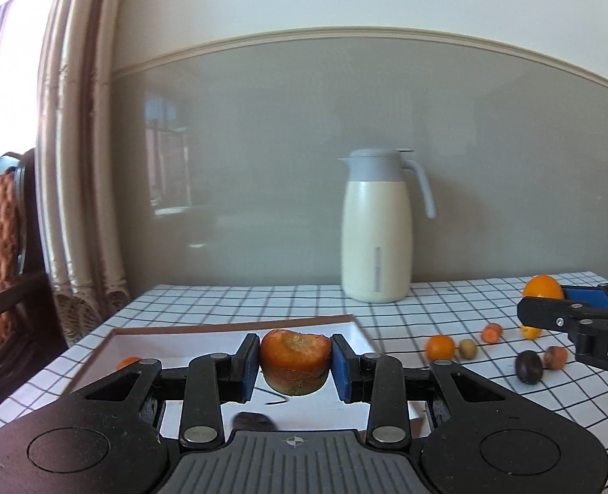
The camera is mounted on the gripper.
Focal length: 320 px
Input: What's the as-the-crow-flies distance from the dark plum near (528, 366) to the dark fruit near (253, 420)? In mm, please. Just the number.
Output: 302
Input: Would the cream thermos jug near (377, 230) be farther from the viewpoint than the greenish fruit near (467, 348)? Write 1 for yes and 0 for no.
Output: 1
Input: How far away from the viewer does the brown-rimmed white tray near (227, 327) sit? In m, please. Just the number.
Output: 0.394
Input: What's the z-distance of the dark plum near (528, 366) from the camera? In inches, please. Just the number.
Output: 11.0
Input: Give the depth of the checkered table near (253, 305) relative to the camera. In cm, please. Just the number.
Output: 57.3
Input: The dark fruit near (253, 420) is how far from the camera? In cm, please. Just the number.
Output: 24.6
